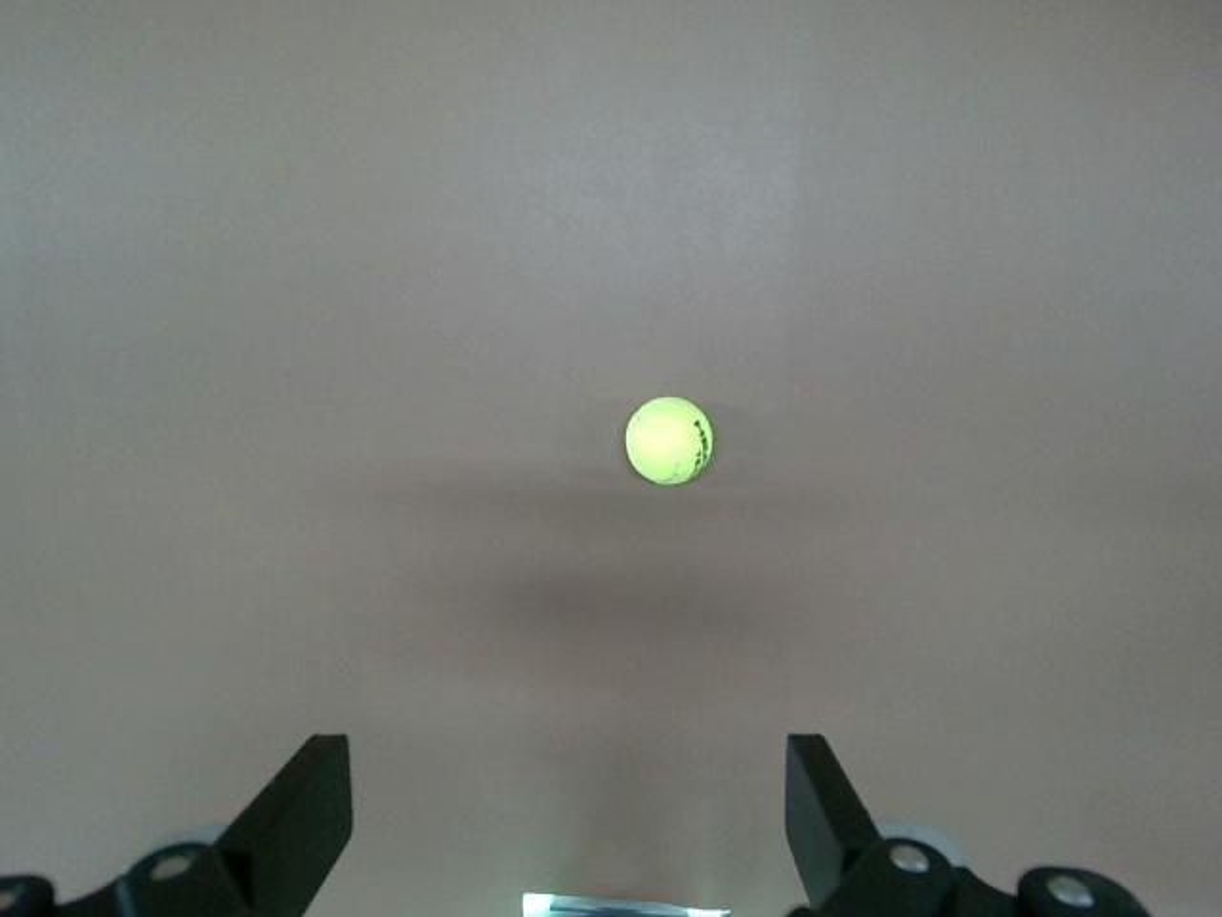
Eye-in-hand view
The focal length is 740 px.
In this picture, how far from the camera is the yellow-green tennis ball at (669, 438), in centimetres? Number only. 54
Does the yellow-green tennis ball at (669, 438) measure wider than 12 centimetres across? no
